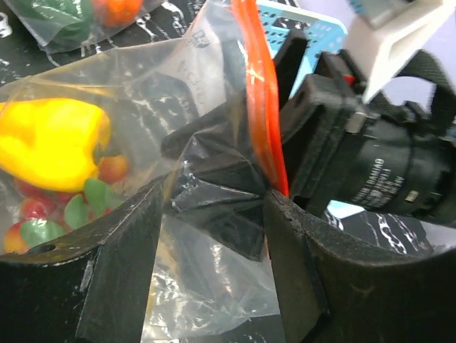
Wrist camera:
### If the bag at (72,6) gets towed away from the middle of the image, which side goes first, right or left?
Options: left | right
left

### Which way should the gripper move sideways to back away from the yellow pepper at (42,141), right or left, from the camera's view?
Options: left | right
right

